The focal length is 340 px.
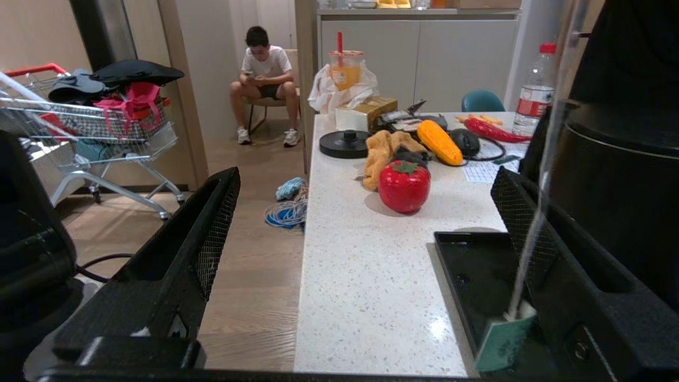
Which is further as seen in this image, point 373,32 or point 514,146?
point 373,32

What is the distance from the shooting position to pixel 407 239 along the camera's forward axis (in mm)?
465

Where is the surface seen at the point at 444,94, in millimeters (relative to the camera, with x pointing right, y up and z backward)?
(562, 534, -1848)

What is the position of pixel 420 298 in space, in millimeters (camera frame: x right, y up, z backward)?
(84, -113, -362)

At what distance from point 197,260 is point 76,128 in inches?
83.98

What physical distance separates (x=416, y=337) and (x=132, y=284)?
0.966 feet

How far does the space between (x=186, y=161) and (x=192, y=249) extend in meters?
2.445

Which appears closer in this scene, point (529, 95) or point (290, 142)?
point (529, 95)

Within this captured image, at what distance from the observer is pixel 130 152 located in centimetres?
182.8

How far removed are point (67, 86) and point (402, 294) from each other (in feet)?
6.529

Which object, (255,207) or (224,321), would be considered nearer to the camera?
(224,321)

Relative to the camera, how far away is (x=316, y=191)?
0.594 metres

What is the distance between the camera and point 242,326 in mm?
1403

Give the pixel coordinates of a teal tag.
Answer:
(502, 342)

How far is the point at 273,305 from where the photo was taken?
58.87 inches

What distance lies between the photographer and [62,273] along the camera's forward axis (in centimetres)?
30.4

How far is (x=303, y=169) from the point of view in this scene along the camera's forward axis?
2.754 meters

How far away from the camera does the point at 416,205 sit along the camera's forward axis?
51.4 centimetres
